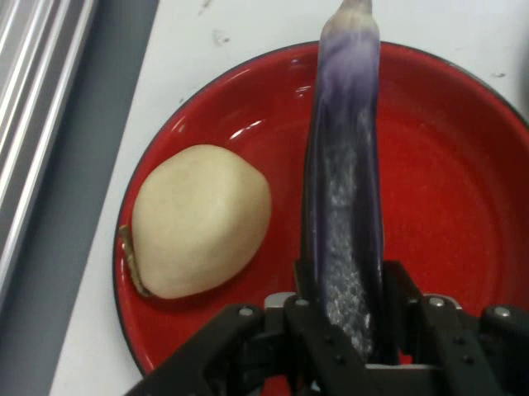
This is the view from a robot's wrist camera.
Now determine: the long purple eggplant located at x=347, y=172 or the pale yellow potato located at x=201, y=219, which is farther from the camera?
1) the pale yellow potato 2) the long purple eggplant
1
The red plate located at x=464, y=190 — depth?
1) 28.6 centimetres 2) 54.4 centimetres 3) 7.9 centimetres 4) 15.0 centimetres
1
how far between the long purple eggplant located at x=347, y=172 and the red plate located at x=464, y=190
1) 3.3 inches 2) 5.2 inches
2
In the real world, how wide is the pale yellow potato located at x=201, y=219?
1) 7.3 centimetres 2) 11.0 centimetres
1
